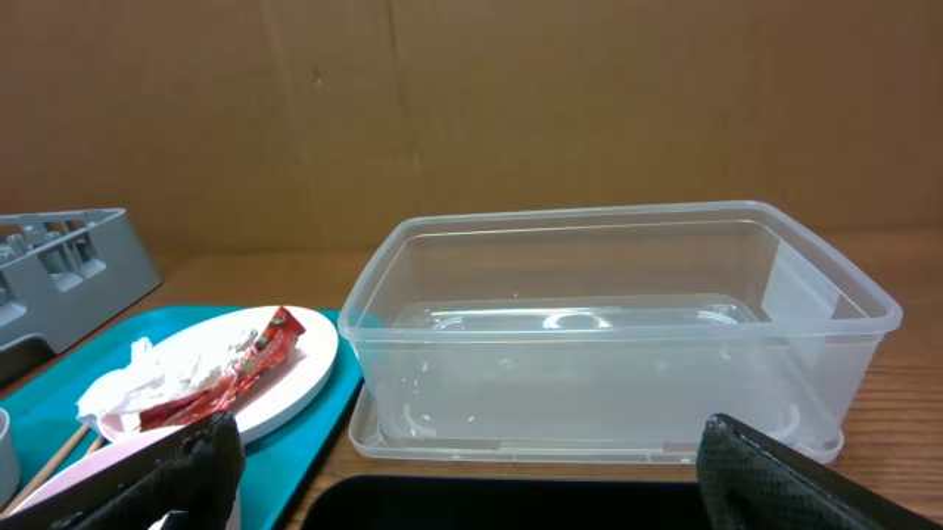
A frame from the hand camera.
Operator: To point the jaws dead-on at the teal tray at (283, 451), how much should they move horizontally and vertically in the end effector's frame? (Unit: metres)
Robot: Left: 0.132 metres; down: 0.191 metres.
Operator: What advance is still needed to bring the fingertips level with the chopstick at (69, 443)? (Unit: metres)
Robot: Approx. 0.195 metres.
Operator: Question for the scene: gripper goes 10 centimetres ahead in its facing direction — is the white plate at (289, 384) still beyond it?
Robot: Yes.
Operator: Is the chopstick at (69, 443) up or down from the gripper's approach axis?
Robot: Down.
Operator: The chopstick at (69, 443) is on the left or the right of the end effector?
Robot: Left.
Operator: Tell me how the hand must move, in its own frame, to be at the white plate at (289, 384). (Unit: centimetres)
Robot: Left: 15.0 centimetres; down: 18.6 centimetres; forward: 24.7 centimetres.
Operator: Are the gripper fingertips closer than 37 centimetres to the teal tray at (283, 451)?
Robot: Yes.
